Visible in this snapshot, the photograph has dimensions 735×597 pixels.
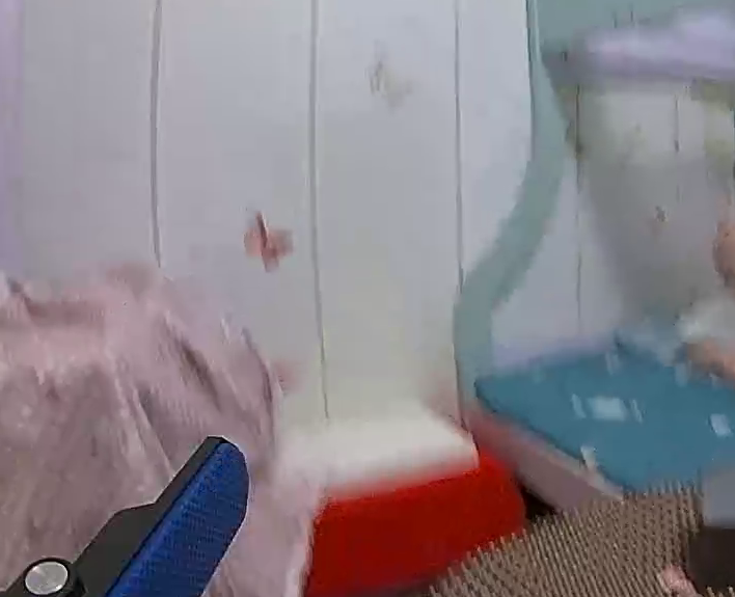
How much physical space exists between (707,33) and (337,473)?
4.649 ft

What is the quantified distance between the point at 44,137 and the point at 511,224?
4.112 ft

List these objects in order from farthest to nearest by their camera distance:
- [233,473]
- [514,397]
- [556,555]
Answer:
1. [514,397]
2. [556,555]
3. [233,473]

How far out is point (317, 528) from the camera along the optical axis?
130.2cm

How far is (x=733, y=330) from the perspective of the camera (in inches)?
58.19

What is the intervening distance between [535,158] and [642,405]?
2.447ft

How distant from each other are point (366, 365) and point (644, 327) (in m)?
0.890

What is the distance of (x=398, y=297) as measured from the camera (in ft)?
5.509

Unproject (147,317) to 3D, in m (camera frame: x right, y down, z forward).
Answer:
(-0.377, 0.034, 1.041)

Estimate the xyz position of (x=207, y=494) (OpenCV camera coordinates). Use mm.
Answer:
(-29, 33, 104)

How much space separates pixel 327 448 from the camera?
152.3cm

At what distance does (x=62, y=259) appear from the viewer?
1400 millimetres

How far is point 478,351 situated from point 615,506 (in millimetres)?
1197

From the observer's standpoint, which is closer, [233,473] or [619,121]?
[233,473]

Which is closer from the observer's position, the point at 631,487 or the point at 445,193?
the point at 631,487

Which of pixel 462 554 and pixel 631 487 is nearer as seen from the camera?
pixel 631 487

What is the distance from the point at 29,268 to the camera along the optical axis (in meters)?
1.373

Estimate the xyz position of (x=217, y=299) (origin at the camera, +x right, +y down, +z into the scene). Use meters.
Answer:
(-0.371, 0.005, 1.540)

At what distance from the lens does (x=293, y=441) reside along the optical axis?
1581 mm

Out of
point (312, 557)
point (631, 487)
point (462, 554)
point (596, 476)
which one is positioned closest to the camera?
point (631, 487)

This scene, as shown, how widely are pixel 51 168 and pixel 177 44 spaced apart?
418 millimetres

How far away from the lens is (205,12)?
4.629 feet

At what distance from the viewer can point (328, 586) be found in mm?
1329
